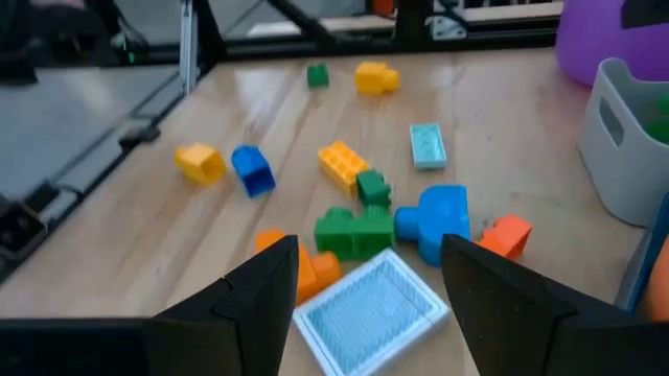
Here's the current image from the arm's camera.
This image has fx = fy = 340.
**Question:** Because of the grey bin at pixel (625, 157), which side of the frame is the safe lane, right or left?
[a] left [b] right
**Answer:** [a]

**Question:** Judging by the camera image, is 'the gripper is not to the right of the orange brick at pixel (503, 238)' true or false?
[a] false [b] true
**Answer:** [b]

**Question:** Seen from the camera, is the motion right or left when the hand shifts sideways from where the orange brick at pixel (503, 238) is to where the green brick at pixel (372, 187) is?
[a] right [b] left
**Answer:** [b]

